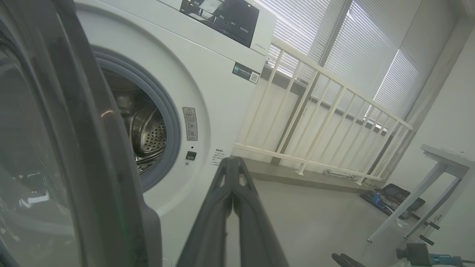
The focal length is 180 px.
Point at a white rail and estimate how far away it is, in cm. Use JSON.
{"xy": [375, 141], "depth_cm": 167.4}
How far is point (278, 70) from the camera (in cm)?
115.4
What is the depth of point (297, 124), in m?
1.332
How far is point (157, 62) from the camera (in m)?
0.322
